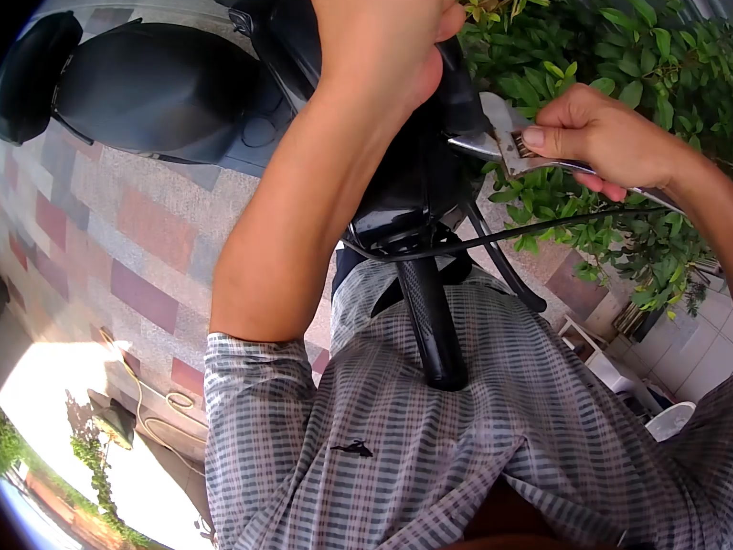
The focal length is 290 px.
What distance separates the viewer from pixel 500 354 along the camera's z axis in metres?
0.248

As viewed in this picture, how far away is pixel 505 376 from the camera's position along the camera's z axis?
0.218 m

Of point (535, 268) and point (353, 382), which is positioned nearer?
point (353, 382)

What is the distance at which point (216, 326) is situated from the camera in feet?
0.722

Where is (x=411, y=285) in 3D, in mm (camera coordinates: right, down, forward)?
(36, 8, 229)

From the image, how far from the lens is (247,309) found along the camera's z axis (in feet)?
0.669

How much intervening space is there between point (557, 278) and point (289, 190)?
6.169 feet

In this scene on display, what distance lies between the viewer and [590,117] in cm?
13.1

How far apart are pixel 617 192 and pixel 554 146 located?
7.4 cm

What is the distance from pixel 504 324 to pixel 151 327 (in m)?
2.145

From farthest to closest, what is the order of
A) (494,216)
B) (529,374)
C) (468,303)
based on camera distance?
(494,216), (468,303), (529,374)

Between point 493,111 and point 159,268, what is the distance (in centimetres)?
183.1

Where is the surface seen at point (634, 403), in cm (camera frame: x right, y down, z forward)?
(160.3, 80.2, 108.9)

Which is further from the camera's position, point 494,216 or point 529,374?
point 494,216

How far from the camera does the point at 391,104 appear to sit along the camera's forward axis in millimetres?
126

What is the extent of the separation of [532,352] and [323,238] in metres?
0.210

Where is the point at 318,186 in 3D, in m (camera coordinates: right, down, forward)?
(-0.027, -0.048, 0.155)

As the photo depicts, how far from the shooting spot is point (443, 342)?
22.8 cm

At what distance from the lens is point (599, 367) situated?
1.156 meters

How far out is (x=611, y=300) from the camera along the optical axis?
5.383 feet

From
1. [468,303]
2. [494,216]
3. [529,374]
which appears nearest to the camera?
[529,374]

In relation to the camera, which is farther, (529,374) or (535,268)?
(535,268)

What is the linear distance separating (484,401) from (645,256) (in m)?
0.941
